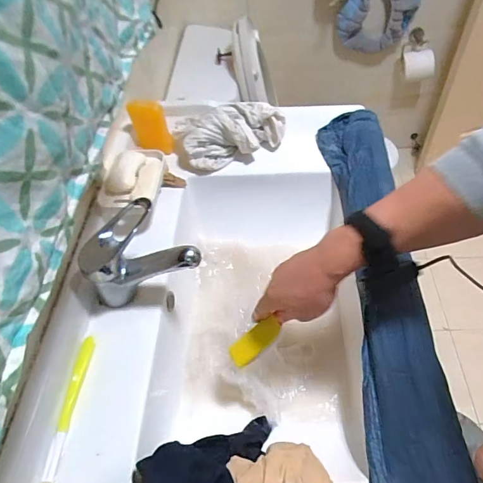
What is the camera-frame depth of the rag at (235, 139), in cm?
72.8
